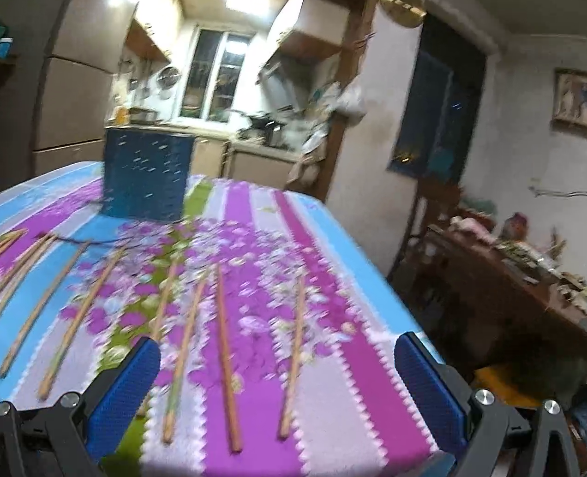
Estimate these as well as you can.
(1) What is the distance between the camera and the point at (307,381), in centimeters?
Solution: Seen from the camera, the point at (307,381) lies at a depth of 21 centimeters.
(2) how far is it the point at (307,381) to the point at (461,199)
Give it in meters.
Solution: A string stretched from the point at (307,381) to the point at (461,199) would measure 2.15 meters.
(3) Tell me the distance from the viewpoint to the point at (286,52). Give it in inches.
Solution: The point at (286,52) appears at a camera distance of 81 inches.
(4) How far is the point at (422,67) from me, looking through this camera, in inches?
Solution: The range from the camera to the point at (422,67) is 63 inches.
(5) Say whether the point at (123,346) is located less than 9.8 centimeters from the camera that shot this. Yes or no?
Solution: No.
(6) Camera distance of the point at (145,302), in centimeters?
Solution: The camera is separated from the point at (145,302) by 24 centimeters.
